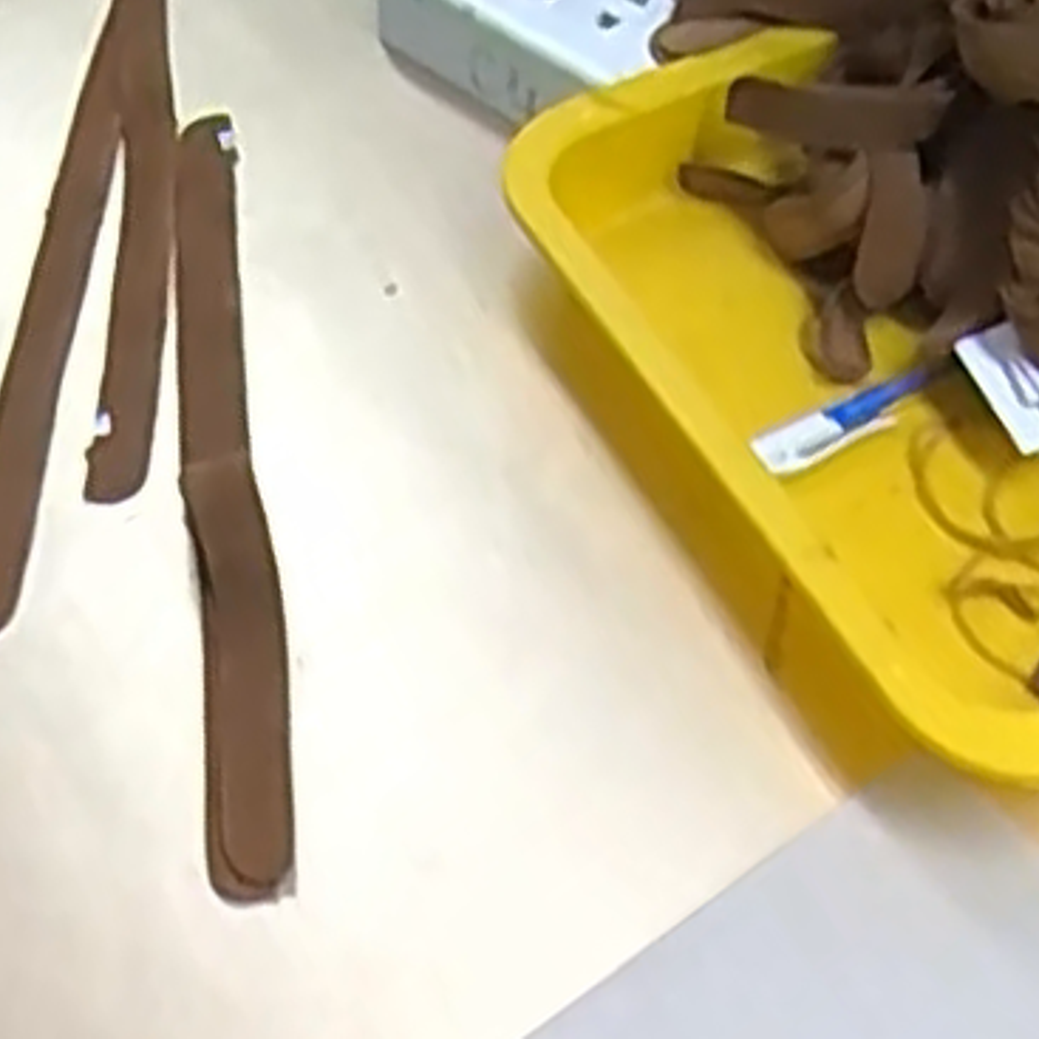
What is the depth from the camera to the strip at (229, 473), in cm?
49.3
